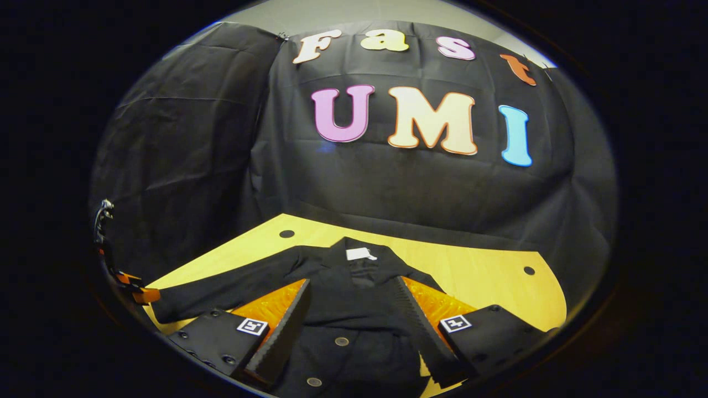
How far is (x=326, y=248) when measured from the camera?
1.589ft

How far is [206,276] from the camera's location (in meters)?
0.299

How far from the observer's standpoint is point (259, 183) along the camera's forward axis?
83.3cm

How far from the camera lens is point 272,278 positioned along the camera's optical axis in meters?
0.343

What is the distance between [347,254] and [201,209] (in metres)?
0.706

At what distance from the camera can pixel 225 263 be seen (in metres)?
0.366

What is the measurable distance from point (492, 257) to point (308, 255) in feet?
1.835

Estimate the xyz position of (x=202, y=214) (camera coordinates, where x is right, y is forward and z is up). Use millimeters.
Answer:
(-682, 636, 9)

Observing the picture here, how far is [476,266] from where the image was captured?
0.400m

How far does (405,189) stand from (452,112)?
0.411 metres

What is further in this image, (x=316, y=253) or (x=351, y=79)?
(x=351, y=79)

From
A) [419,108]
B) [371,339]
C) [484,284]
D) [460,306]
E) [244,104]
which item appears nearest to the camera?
[460,306]

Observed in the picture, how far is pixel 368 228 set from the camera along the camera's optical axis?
0.819 m

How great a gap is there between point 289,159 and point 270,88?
500mm

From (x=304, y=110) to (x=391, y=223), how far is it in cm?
71.4

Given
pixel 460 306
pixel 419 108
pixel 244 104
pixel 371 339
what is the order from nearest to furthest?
pixel 460 306
pixel 371 339
pixel 419 108
pixel 244 104

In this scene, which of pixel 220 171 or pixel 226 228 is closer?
pixel 220 171

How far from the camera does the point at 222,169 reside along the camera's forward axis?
68.2cm

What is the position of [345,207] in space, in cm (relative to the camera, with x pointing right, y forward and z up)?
(-1.7, 81.4, 4.9)

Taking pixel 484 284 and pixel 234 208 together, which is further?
pixel 234 208

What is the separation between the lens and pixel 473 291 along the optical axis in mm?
310

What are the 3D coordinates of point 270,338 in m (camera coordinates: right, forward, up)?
(-0.038, 0.061, -0.066)

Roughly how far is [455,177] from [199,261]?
906 millimetres
